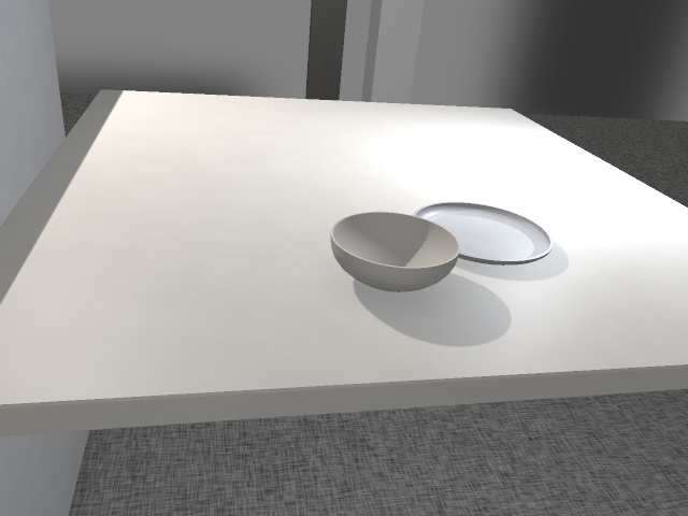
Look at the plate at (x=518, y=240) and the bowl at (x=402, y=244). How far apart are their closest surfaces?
approx. 25 millimetres
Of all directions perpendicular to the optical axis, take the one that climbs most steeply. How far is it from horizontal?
approx. 63°
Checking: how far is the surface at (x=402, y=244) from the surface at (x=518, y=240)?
approx. 175 millimetres
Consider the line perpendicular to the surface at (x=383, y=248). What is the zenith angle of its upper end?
approx. 36°
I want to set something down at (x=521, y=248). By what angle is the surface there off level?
approx. 0°
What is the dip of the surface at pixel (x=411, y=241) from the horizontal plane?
approx. 51°
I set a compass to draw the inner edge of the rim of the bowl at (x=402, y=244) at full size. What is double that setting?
approx. 132 millimetres
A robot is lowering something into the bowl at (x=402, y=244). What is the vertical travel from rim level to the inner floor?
approx. 49 millimetres
